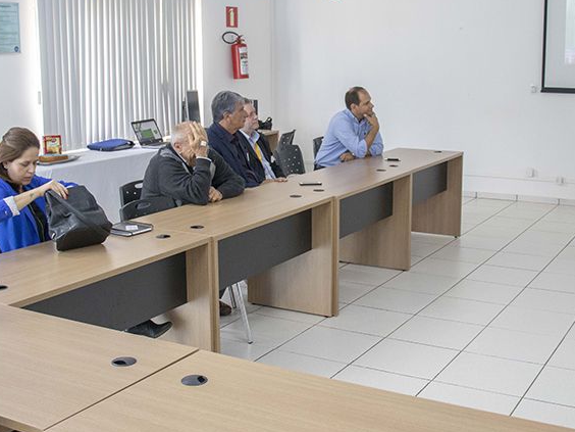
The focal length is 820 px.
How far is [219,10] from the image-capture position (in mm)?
8991

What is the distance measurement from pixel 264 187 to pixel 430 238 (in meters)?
2.23

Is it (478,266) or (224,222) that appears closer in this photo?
(224,222)

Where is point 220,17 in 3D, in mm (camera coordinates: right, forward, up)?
(-738, 9024, 2188)

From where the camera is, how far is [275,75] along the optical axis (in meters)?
10.1

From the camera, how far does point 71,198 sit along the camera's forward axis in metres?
3.77

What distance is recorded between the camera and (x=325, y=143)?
6.70m

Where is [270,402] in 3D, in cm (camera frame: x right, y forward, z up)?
(-4, 219, -50)

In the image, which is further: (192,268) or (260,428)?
(192,268)

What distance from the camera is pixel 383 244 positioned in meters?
6.15

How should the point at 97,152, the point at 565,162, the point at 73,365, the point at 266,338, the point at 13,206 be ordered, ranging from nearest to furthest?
the point at 73,365 < the point at 13,206 < the point at 266,338 < the point at 97,152 < the point at 565,162

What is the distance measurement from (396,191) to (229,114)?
1508mm

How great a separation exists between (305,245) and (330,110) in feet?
16.4

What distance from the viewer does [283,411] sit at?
214cm

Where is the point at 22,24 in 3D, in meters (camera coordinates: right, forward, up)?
(-2.17, 6.75, 1.57)

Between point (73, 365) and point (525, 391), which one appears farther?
point (525, 391)

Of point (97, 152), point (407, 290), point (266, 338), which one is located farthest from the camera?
point (97, 152)

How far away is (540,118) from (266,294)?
15.0ft

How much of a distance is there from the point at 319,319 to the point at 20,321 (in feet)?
8.22

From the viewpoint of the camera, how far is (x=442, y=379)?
412 cm

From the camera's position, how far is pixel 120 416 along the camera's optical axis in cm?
212

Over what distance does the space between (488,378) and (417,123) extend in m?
5.50

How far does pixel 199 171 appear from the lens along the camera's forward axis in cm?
471
